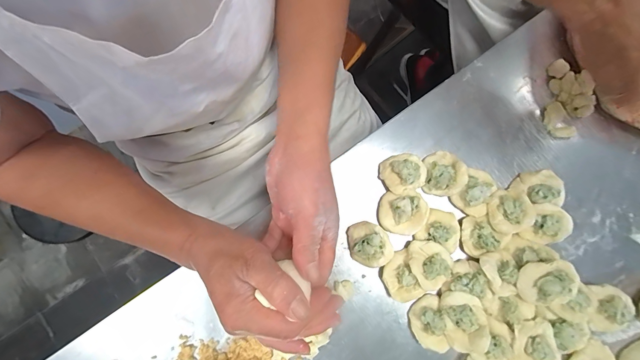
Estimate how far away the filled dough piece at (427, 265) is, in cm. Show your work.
Opposite edges: (430, 240), (430, 291)
Physical size ≈ 6.0 cm
Size in the image = 291 - 240 = 51 px
Focal length ≈ 290 px
Distance = focal length · physical size / size in the image = 290 · 6.0 / 51 = 34.1 cm
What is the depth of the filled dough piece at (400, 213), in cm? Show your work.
Opposite edges: (377, 213), (429, 213)
Physical size ≈ 6.5 cm
Size in the image = 429 - 377 = 52 px
Distance = focal length · physical size / size in the image = 290 · 6.5 / 52 = 36.2 cm
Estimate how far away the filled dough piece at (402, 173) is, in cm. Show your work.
Opposite edges: (378, 173), (426, 173)
Physical size ≈ 6.2 cm
Size in the image = 426 - 378 = 48 px
Distance = focal length · physical size / size in the image = 290 · 6.2 / 48 = 37.5 cm
